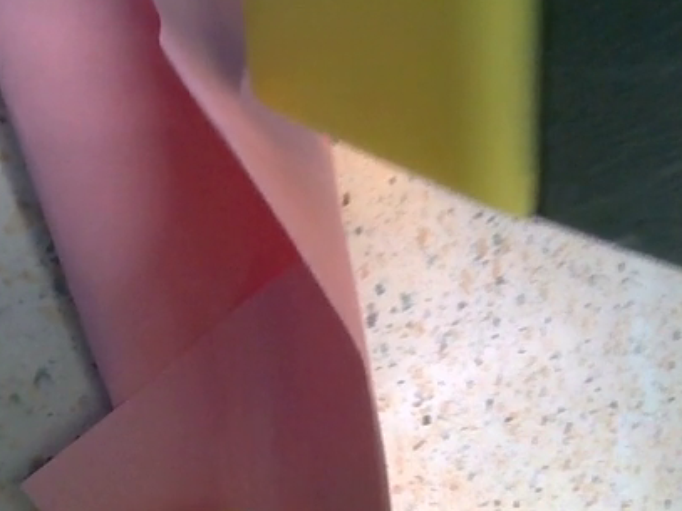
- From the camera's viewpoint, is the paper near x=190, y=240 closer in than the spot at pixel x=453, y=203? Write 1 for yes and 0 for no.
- 1
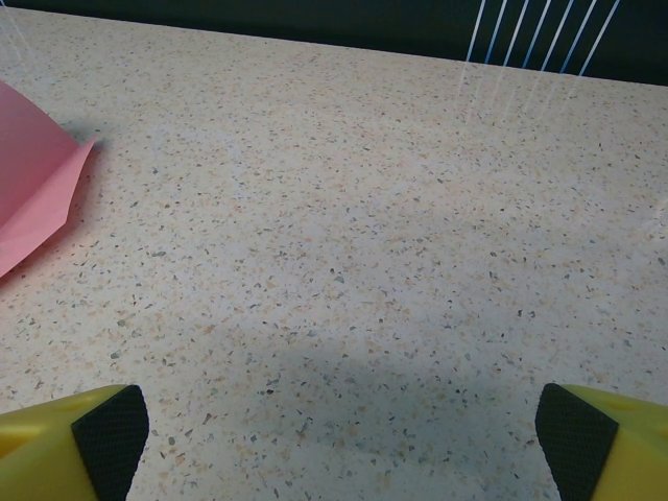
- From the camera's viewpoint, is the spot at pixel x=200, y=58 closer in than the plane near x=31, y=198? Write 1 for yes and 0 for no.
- 0
